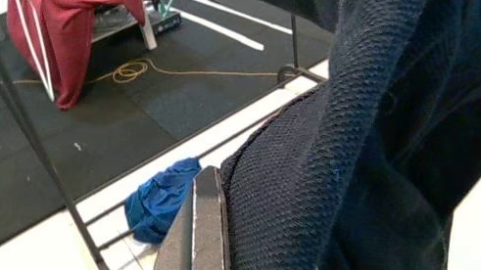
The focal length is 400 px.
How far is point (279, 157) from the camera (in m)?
0.075
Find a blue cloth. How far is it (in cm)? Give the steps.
Pixel: (161, 203)
Opposite edges: (134, 238), (176, 162)
Span in the image = sqrt((176 - 134)^2 + (238 - 162)^2) = 87 px
Real span ≈ 25.2 cm
Distance = focal length * real span / span in the image = 400 * 25.2 / 87 = 115.9 cm
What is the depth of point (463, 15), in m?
0.073
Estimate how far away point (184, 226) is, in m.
0.079
